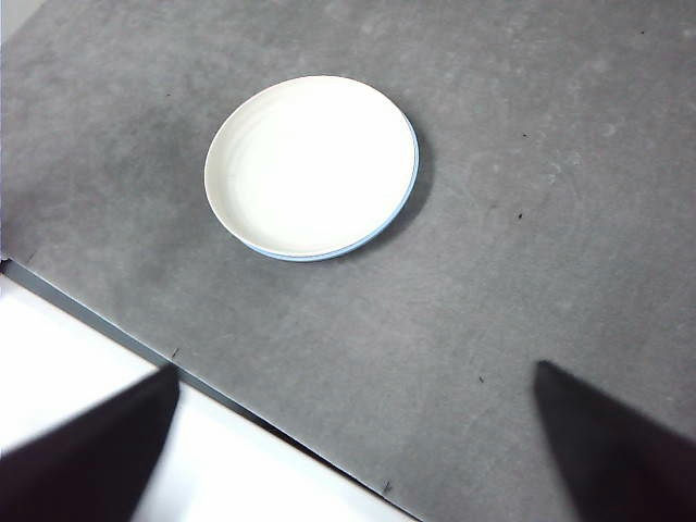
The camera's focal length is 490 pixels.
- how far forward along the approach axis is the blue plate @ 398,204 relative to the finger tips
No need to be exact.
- 32 centimetres.
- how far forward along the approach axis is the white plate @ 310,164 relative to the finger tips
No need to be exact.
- 38 centimetres.
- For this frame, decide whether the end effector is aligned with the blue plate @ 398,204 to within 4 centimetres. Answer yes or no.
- No.
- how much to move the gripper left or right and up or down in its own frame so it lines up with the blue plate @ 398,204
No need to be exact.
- Right 4 centimetres; down 4 centimetres.
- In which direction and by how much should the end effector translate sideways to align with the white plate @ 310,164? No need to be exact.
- Left 5 centimetres.
